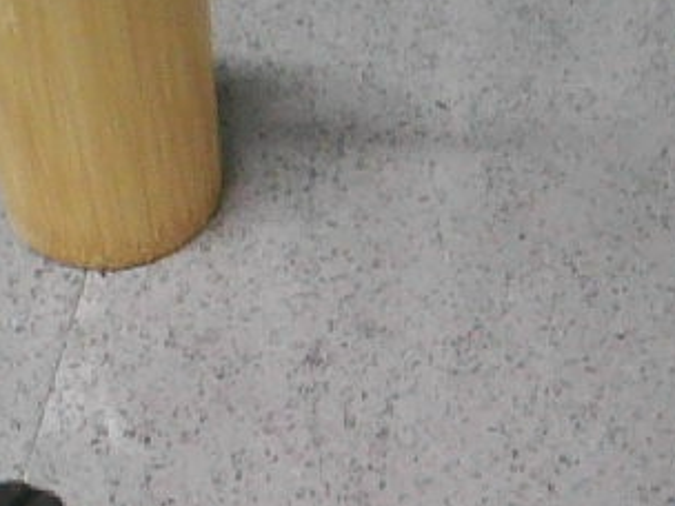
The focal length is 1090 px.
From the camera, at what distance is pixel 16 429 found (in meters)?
0.348

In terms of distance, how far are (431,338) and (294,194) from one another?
0.083 metres

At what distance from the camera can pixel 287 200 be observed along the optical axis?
0.412 metres

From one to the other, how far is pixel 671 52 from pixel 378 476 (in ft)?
0.796

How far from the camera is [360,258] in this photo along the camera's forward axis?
1.291ft

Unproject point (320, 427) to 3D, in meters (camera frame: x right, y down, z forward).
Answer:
(-0.005, 0.056, 0.348)

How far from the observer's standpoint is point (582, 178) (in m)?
0.420

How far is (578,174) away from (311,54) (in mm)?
126

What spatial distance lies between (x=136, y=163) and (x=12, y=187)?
0.158ft

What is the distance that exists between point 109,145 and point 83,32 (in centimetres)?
4.5

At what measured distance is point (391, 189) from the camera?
41.6 cm

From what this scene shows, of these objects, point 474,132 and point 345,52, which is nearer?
point 474,132

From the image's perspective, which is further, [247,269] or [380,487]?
[247,269]

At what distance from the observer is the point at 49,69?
1.046 ft

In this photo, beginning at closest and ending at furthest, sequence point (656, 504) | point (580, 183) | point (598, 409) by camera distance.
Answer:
1. point (656, 504)
2. point (598, 409)
3. point (580, 183)

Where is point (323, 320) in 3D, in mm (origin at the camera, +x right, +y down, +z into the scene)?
(-5, 23, 375)

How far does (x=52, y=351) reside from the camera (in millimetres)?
366

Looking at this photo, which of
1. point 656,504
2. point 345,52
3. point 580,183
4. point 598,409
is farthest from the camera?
point 345,52

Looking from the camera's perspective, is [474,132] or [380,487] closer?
[380,487]

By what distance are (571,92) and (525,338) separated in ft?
0.427

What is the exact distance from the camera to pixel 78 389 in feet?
1.171

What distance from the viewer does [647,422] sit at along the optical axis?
35.0 cm

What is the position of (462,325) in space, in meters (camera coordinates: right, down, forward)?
(0.043, 0.025, 0.374)
